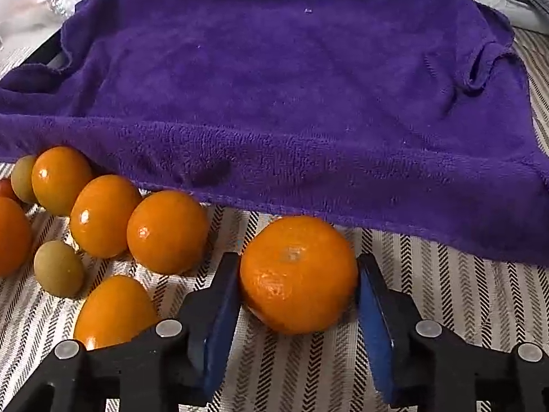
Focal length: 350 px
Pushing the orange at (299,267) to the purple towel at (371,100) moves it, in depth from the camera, farther
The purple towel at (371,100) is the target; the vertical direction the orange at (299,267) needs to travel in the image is up.
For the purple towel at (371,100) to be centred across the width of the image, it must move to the left.
